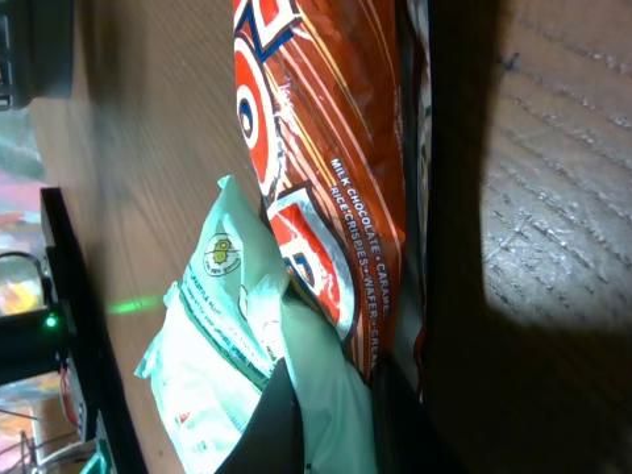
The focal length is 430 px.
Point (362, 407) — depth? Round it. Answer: Approximately 3 inches
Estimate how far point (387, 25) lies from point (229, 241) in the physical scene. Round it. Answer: Approximately 3 inches
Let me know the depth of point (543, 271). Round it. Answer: Approximately 3 inches
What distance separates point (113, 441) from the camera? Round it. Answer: Approximately 14 inches
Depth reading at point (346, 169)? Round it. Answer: Approximately 3 inches
